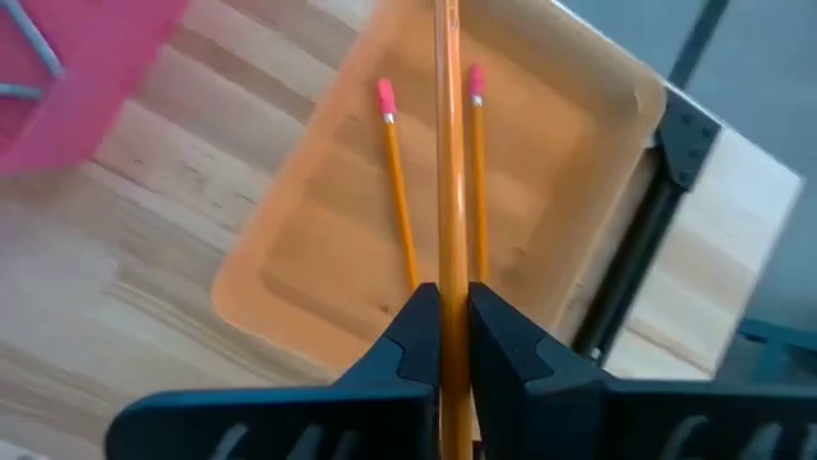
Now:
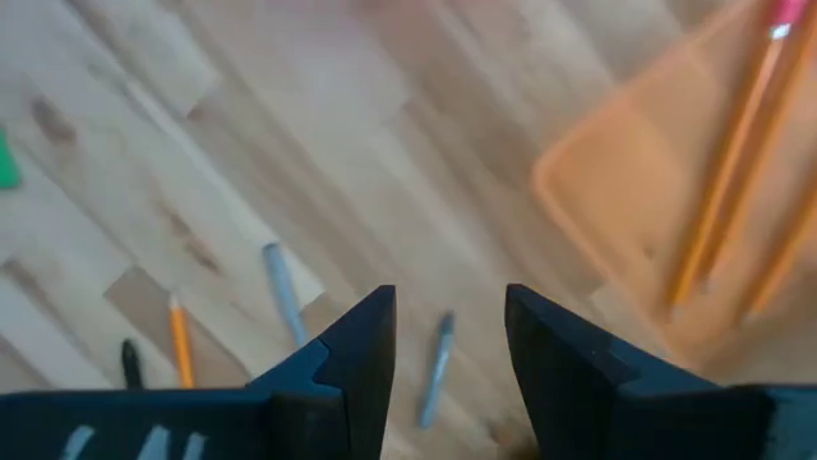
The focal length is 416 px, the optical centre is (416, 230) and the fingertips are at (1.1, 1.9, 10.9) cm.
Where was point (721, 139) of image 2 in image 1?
[394, 203]
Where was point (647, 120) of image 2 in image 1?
[330, 208]
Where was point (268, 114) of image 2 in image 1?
out of view
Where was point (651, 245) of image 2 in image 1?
[384, 303]
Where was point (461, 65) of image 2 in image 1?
[155, 222]
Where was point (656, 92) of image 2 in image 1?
[323, 185]
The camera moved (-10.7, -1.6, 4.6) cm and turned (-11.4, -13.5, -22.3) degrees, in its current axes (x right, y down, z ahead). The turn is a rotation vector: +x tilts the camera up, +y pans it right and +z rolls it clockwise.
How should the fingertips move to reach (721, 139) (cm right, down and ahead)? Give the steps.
In image 1: (394, 203)
Lens distortion: small
Corrected for the turn = (394, 203) rotated by (11.4, 13.5, 22.3) degrees = (521, 131)
Disparity in x = 521 - 721 = -200 px
Pixels from centre = 521 - 416 = 105 px
Depth = (focal length * move right - pixels from centre * move ahead) / disparity = (416 * (-10.7) - 105 * 4.6) / (-200) = (-4451.2 - 483) / (-200) = -4934.2 / (-200) = 24.7 cm
Right of the camera ~ 18.4 cm
Down from the camera ~ -5.5 cm
From the fingertips = (right, down, depth) - fingertips = (18.4, -5.5, 24.7) - (1.1, 1.9, 10.9) = (17.3, -7.4, 13.8) cm
Between the fingers? no
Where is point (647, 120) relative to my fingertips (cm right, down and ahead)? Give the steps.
In image 1: (330, 208)
Lens distortion: small
Corrected for the turn = (330, 208) rotated by (11.4, 13.5, 22.3) degrees = (457, 113)
Disparity in x = 457 - 647 = -190 px
Pixels from centre = 457 - 416 = 41 px
Depth = (focal length * move right - pixels from centre * move ahead) / disparity = (416 * (-10.7) - 41 * 4.6) / (-190) = (-4451.2 - 188.6) / (-190) = -4639.8 / (-190) = 24.4 cm
Right of the camera ~ 13.7 cm
Down from the camera ~ -6.5 cm
From the fingertips = (right, down, depth) - fingertips = (13.7, -6.5, 24.4) - (1.1, 1.9, 10.9) = (12.6, -8.4, 13.5) cm
Between the fingers? no
